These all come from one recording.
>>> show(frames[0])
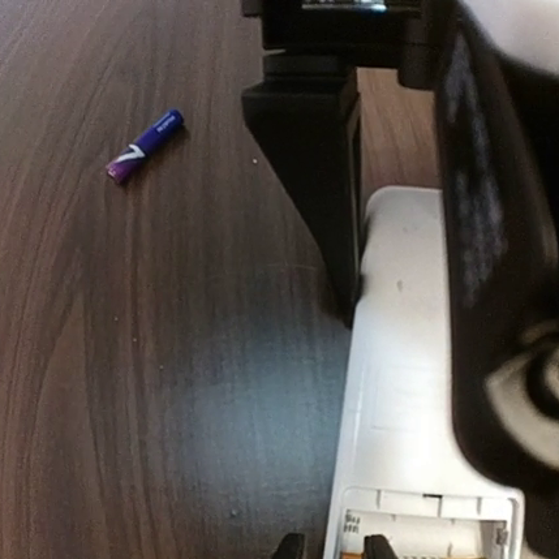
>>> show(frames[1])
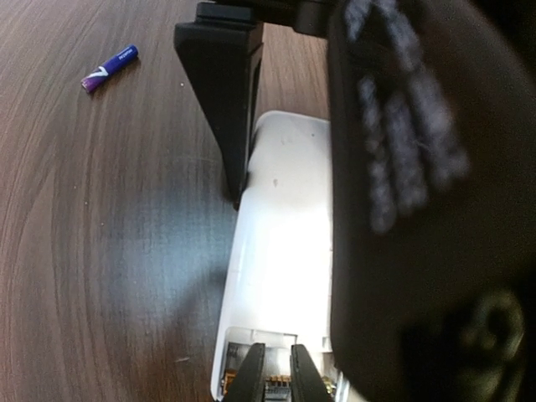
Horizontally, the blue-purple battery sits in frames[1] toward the left.
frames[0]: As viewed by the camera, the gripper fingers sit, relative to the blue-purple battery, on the right.
